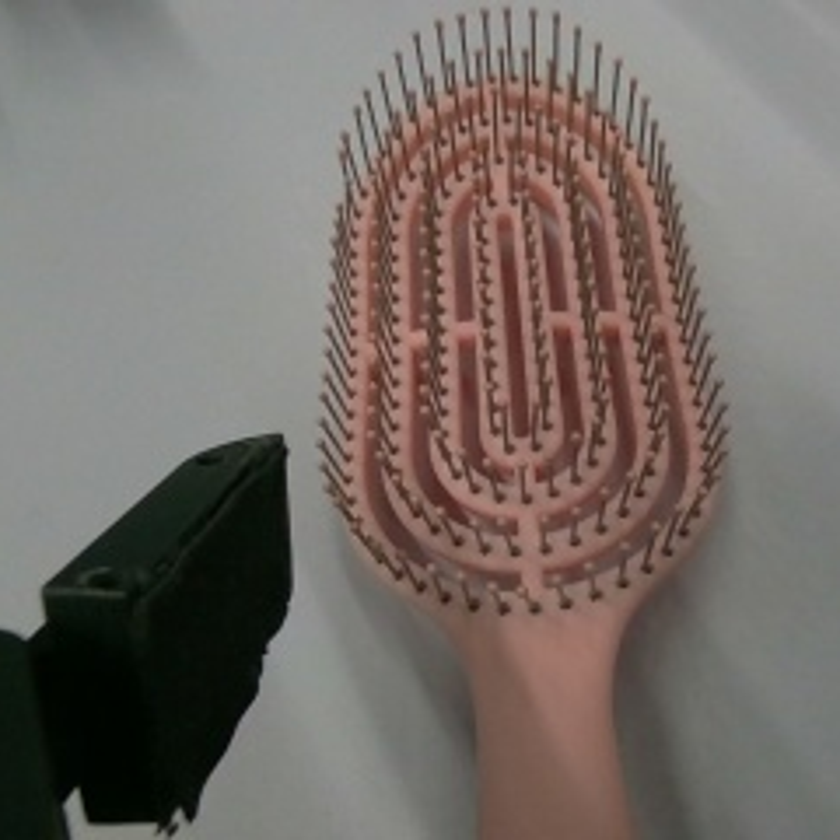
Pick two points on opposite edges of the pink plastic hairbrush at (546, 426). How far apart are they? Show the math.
Actual span ≈ 8.0 cm
Edges: (325, 413), (723, 438)
Apparent span = sqrt((723 - 325)^2 + (438 - 413)^2) = 399 px
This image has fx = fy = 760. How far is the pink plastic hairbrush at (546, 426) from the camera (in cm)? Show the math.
Depth = focal length * actual span / apparent span = 760 * 8.0 / 399 = 15.2 cm
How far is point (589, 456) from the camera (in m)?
0.133
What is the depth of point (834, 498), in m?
0.142
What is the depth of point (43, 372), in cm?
17.0
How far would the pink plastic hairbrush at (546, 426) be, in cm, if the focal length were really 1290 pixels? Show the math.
Depth = focal length * actual span / apparent span = 1290 * 8.0 / 399 = 25.9 cm
